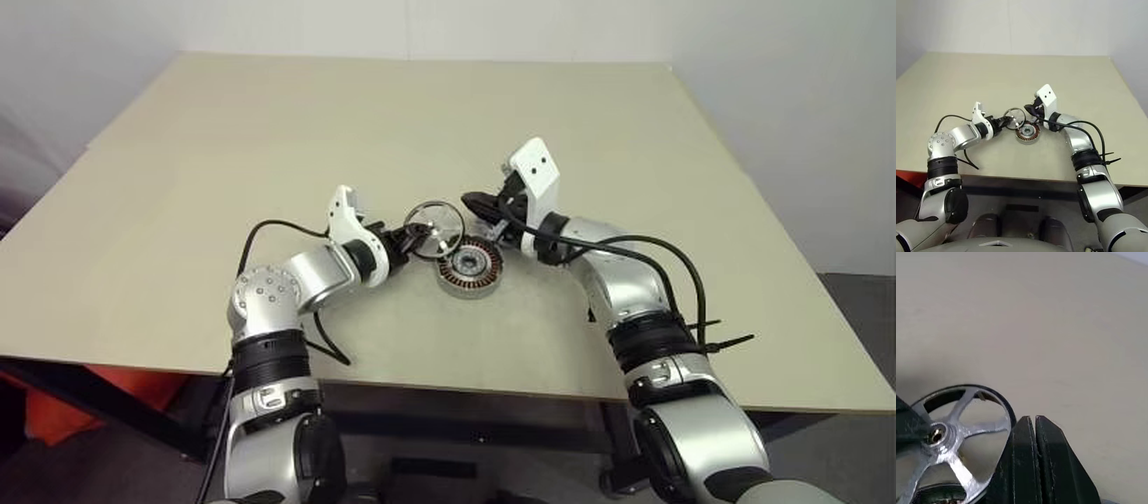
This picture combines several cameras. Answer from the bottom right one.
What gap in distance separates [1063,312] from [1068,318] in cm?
2.1

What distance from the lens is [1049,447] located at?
0.246 feet

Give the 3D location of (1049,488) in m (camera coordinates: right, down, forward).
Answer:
(0.007, 0.027, 0.064)

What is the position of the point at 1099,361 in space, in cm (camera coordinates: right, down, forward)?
(8.2, -1.7, 28.8)

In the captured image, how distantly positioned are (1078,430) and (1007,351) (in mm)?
120

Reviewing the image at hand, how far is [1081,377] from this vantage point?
262mm

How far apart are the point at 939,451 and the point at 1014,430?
1.93 inches

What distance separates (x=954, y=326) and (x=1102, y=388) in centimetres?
18.1

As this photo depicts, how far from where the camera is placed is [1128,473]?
181 mm

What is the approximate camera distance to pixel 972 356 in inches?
10.63

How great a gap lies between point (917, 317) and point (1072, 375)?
203mm

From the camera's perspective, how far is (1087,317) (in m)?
0.368

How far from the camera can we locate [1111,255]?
2.119 ft

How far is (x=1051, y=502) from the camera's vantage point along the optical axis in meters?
0.061

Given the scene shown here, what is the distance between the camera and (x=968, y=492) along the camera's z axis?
0.098 metres

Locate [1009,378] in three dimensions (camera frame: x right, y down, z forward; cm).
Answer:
(-1.2, 0.1, 24.8)

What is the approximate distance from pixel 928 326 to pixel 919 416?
8.50 inches

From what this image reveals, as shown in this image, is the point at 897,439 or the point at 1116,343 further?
the point at 1116,343

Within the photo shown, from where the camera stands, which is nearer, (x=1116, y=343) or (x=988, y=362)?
(x=988, y=362)

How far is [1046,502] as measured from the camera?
63mm

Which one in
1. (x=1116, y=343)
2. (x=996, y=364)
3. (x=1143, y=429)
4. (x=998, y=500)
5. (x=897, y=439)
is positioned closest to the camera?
(x=998, y=500)

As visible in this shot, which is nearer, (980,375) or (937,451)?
(937,451)

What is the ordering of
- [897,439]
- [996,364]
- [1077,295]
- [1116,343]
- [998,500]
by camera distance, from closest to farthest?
[998,500] → [897,439] → [996,364] → [1116,343] → [1077,295]
